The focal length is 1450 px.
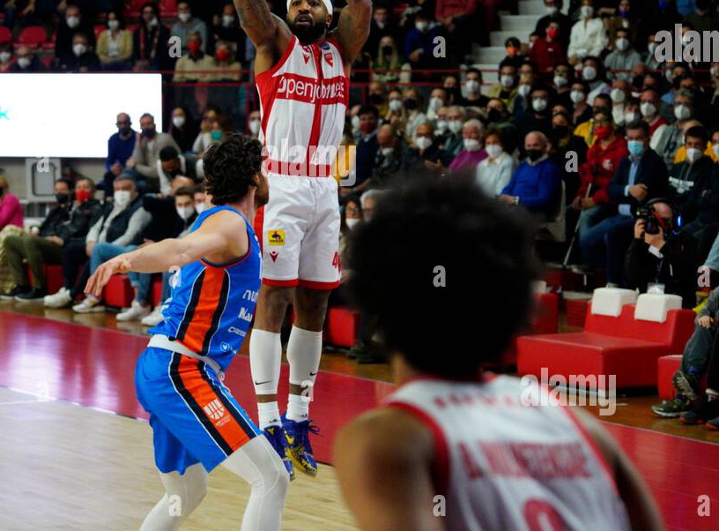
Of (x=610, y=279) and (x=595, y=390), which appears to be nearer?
(x=595, y=390)

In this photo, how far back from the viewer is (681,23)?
15.3 meters

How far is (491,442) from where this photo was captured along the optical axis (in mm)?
2192

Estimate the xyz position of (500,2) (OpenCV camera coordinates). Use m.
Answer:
(1.78, -3.32, 18.18)

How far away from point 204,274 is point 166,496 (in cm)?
78

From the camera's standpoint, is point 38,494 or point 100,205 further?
point 100,205

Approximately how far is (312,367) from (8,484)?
161 cm

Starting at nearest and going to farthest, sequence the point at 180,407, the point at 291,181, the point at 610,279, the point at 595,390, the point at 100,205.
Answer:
the point at 180,407
the point at 291,181
the point at 595,390
the point at 610,279
the point at 100,205

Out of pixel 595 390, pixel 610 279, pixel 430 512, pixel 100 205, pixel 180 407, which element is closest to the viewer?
pixel 430 512

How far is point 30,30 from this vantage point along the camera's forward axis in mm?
19732

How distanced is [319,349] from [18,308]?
793 cm

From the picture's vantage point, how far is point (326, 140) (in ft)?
23.1

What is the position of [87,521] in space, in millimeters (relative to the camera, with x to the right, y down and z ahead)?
(-1200, 1129, 6398)

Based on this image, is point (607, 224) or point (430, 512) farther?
point (607, 224)

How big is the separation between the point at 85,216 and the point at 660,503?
28.7 feet

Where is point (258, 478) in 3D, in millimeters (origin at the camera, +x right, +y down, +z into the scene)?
(-338, 712, 4870)

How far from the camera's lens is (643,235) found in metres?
10.6

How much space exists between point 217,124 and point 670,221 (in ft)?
21.1

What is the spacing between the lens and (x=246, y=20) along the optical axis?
260 inches

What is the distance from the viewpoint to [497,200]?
7.63ft

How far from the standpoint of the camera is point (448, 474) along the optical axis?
2.14 metres

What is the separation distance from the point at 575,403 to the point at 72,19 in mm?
11718

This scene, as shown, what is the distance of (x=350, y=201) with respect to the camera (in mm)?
11657
